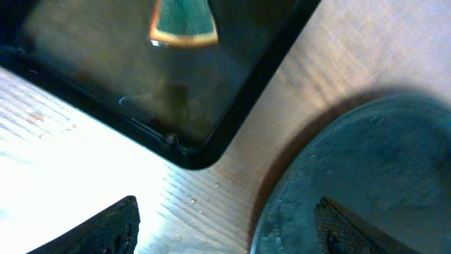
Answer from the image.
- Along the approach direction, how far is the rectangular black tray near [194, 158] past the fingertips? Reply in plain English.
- Only counting the approach direction, the rectangular black tray near [194, 158] is forward of the fingertip plane by 10.1 cm.
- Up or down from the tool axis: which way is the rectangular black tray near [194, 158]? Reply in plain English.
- In the gripper's own frame, pointing straight at the rectangular black tray near [194, 158] requires the gripper to move down.
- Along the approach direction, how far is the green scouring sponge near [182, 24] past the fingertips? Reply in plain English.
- Only counting the approach direction, the green scouring sponge near [182, 24] is forward of the fingertip plane by 12.0 cm.
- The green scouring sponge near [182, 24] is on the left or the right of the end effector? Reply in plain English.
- Compared with the jaws, the green scouring sponge near [182, 24] is off to the left.
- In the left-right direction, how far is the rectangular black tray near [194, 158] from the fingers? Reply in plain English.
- The side-to-side move that centers the gripper on the rectangular black tray near [194, 158] is 2.8 cm left.
